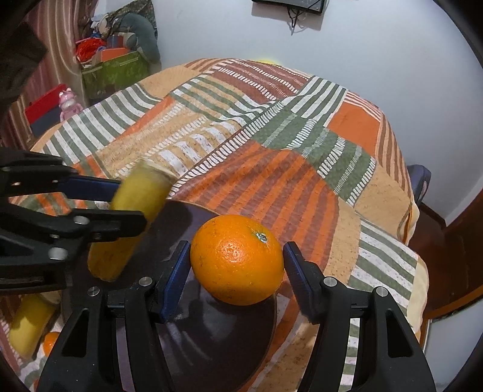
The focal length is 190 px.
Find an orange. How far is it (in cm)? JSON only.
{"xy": [237, 259], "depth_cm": 9.5}
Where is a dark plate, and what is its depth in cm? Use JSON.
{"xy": [215, 343], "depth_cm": 11.0}
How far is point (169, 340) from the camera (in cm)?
10.9
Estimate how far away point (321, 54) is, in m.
0.745
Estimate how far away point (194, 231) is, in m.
0.165
